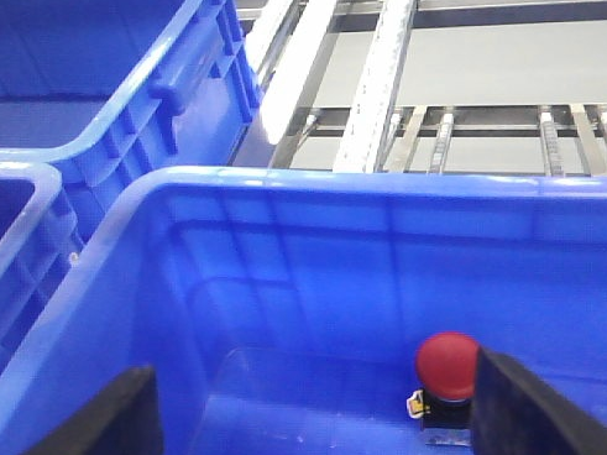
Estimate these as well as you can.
- distance between the red button located at 449,370 and the point at 334,292: 8 centimeters.
- the point at 356,340/the red button located at 449,370 farther from lens: The point at 356,340.
- which farther the point at 305,330 vs the point at 522,325: The point at 305,330.
- the point at 334,292 camera depth: 36 centimeters.
- the point at 318,402 depth from viewpoint: 39 centimeters.
